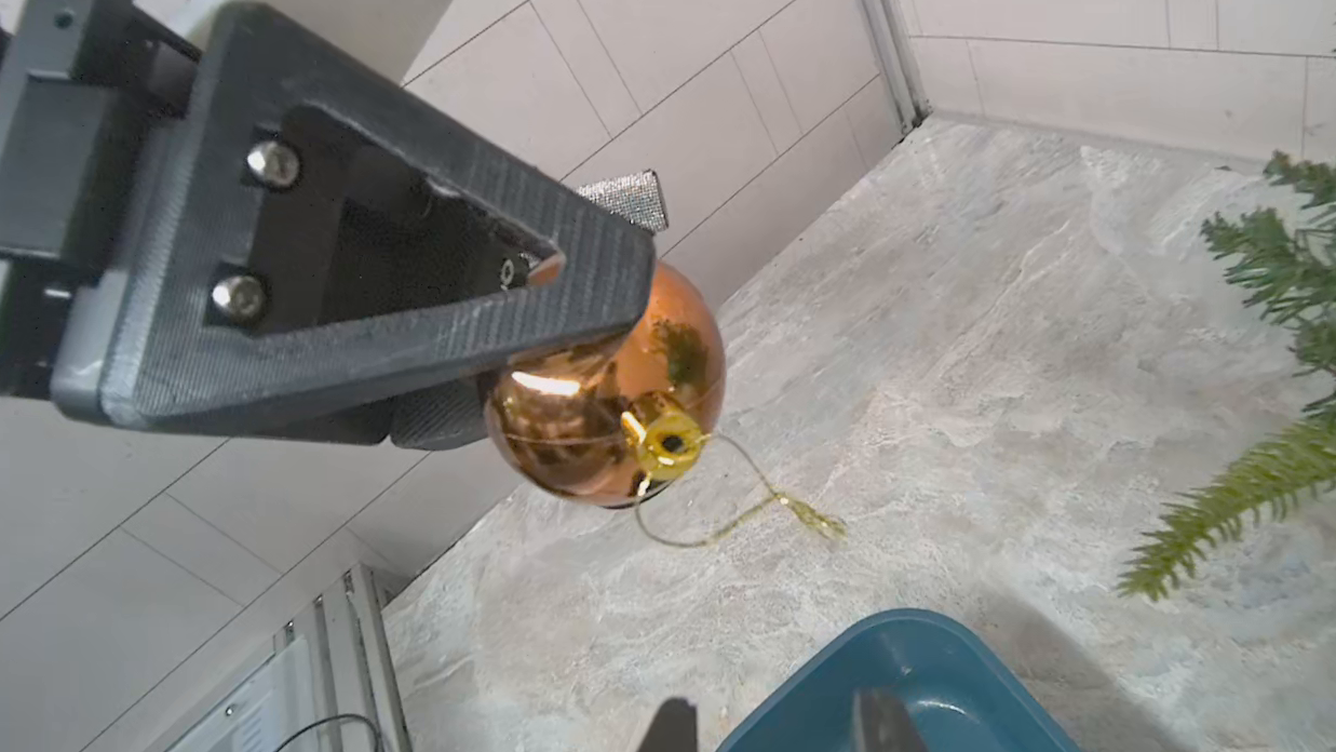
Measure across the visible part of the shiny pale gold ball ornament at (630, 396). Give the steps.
True size ~ 4.6 cm
Opposite edges: (522, 472), (718, 335)
Apparent size = sqrt((718 - 522)**2 + (472 - 335)**2) = 239 px
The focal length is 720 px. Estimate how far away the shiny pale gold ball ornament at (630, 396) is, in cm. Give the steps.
Depth = focal length * true size / apparent size = 720 * 4.6 / 239 = 13.9 cm
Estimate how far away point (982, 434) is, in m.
0.497
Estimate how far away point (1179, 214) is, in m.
0.557
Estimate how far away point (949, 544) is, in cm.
45.2
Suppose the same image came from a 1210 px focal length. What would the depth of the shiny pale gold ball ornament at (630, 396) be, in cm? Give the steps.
Depth = focal length * true size / apparent size = 1210 * 4.6 / 239 = 23.3 cm
